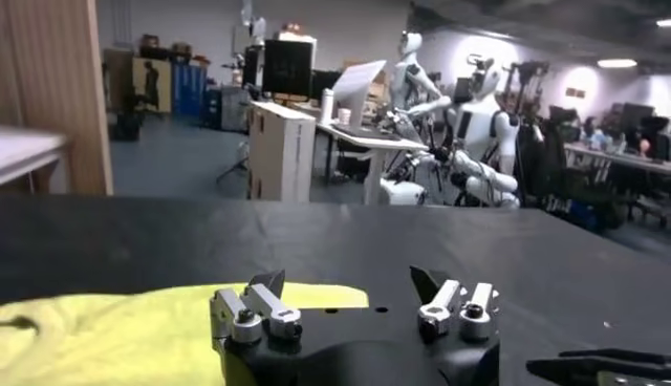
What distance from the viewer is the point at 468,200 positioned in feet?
7.371

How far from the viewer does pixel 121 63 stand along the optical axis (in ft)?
19.840

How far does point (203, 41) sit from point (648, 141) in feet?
22.093

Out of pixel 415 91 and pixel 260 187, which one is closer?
pixel 260 187

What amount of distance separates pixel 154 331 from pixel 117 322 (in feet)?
0.113

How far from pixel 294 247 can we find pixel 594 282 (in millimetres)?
432

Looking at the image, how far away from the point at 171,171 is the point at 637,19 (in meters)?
6.386

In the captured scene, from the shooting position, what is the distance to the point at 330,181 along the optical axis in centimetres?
371.9

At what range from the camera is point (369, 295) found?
387 mm

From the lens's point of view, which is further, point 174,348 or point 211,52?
point 211,52

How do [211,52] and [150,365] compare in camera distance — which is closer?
[150,365]

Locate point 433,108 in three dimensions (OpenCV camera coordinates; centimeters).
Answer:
(77.4, -70.5, 271.2)

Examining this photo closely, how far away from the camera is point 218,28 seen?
6.481 meters

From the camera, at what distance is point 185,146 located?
4.495 m

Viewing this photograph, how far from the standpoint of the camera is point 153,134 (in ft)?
15.965

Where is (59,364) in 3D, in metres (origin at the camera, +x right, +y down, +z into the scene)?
(-0.193, 0.116, 0.239)

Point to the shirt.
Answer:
(116, 329)

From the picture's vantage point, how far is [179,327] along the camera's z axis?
0.286 m
